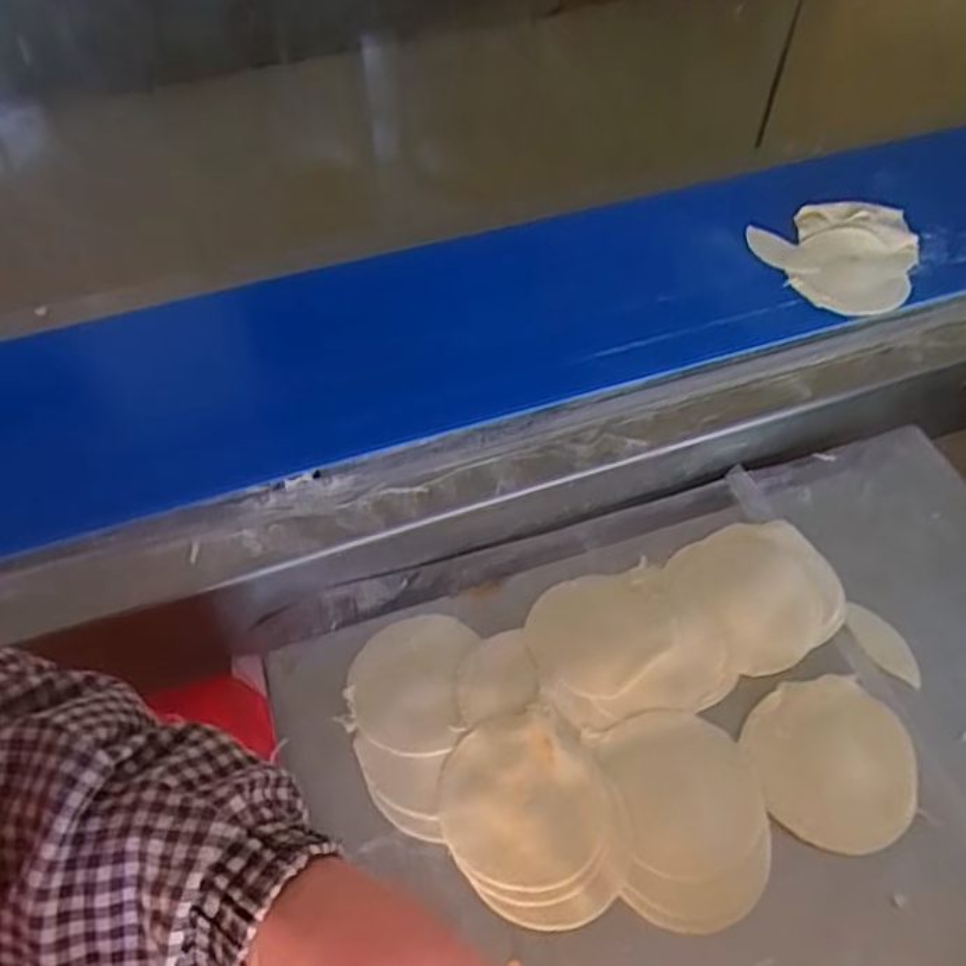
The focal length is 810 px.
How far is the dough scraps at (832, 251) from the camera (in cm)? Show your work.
Edge pixels: (745, 241), (919, 241)
True size ≈ 13.9 cm
Size in pixels = 919 − 745 = 174 px
Depth = focal length × true size ÷ size in pixels = 810 × 13.9 ÷ 174 = 64.7 cm
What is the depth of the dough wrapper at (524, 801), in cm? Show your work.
Edge pixels: (524, 710), (524, 894)
True size ≈ 9.8 cm
Size in pixels = 894 − 710 = 184 px
Depth = focal length × true size ÷ size in pixels = 810 × 9.8 ÷ 184 = 43.1 cm
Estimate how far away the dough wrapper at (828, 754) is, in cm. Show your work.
Edge pixels: (828, 674), (828, 851)
True size ≈ 9.7 cm
Size in pixels = 851 − 674 = 177 px
Depth = focal length × true size ÷ size in pixels = 810 × 9.7 ÷ 177 = 44.4 cm
